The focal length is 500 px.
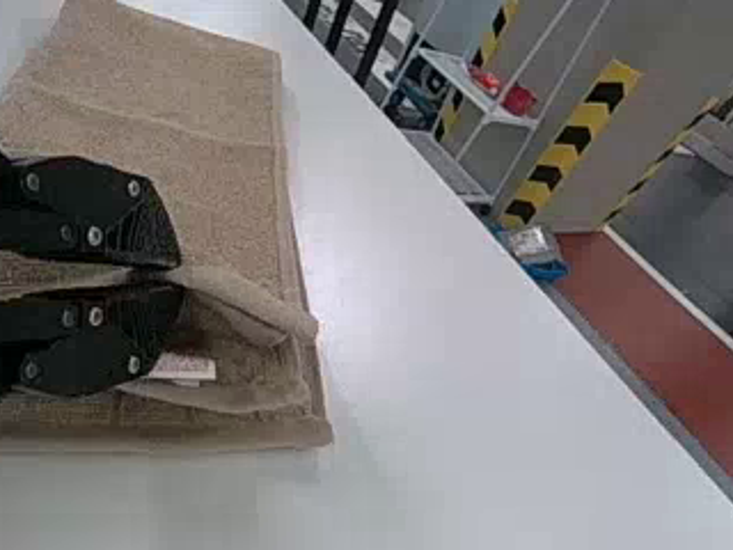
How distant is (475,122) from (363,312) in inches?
90.43

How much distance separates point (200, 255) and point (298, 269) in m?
0.059

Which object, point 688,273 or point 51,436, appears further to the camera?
point 688,273

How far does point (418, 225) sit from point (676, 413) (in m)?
1.877

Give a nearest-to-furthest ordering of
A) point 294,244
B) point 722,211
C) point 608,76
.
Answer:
1. point 294,244
2. point 608,76
3. point 722,211

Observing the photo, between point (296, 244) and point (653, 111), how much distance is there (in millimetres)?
2284

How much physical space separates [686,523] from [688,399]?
1.984 metres

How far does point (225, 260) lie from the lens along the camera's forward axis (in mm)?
273

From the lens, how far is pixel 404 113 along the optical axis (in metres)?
2.847

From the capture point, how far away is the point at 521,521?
23.7cm

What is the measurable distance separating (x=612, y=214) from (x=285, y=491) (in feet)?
9.404

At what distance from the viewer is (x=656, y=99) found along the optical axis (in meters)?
2.056

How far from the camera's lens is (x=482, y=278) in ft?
1.232

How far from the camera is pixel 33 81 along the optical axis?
31.3 centimetres

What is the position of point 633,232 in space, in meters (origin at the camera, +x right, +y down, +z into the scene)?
(1.603, -0.256, 3.039)

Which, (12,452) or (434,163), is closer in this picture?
(12,452)

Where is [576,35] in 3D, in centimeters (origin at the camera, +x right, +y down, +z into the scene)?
(81.6, -93.6, 195.5)

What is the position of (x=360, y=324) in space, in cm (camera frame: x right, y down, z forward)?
(-0.4, 2.9, 29.0)

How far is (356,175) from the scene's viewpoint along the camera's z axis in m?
0.418

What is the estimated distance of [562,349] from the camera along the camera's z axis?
35.1 cm

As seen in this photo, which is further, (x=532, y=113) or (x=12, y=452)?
(x=532, y=113)

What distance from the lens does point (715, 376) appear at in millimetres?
2146

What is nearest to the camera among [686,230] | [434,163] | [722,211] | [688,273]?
[434,163]
